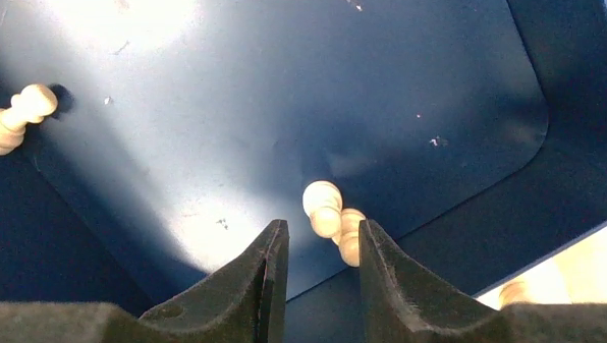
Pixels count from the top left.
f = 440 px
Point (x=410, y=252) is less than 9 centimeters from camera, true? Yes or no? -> no
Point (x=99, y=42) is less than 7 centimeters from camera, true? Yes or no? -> no
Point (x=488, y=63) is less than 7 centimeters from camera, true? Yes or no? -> no
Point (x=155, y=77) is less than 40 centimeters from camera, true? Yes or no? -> yes
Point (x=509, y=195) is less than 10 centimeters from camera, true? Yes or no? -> no
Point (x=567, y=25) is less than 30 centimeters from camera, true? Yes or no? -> yes
